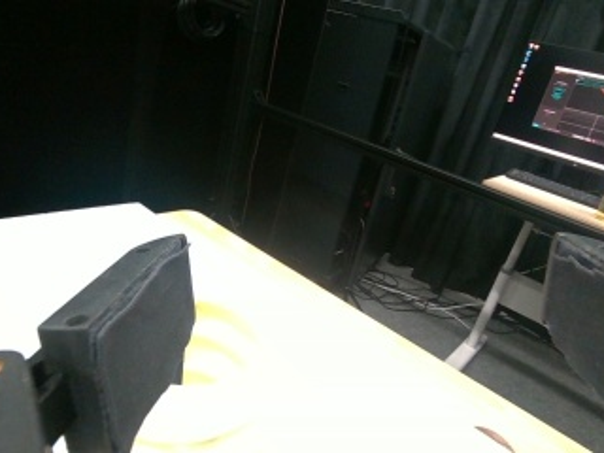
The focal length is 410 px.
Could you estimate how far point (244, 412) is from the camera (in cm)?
22.0

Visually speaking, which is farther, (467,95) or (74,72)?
(467,95)

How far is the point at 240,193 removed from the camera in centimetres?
160.9

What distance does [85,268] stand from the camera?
450mm

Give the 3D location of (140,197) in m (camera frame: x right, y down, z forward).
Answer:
(-0.541, -0.099, 1.421)

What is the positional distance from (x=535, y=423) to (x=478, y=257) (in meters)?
1.750

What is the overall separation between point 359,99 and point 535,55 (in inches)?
24.71

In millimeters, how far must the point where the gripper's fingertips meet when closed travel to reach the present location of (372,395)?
305

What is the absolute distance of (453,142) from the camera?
198.0cm

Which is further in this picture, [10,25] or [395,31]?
[395,31]

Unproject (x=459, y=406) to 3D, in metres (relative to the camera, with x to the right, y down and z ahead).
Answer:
(0.159, 0.181, 0.401)

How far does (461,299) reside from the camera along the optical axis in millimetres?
2124

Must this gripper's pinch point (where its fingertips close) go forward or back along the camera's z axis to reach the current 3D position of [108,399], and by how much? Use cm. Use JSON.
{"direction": "back", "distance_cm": 4.7}

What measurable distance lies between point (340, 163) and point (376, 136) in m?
0.172

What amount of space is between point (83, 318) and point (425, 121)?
1.918 m

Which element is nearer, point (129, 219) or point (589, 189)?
point (129, 219)

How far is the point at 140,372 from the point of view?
0.073 meters

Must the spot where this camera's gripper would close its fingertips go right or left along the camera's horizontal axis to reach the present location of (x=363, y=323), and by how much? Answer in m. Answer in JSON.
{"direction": "right", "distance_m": 0.060}

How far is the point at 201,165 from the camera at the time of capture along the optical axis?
1528 millimetres

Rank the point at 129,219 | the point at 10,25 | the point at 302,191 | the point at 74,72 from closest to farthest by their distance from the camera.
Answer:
the point at 129,219
the point at 10,25
the point at 74,72
the point at 302,191

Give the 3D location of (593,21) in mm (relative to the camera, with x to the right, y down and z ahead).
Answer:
(1174, -826, 1564)

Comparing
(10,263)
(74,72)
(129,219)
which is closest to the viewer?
(10,263)

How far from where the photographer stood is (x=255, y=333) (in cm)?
25.6

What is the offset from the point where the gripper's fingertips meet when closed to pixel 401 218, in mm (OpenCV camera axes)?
(530, -53, 2113)

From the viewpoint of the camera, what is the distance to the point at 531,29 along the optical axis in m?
1.700

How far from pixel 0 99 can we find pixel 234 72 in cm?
65.1

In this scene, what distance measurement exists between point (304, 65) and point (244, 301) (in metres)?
1.167
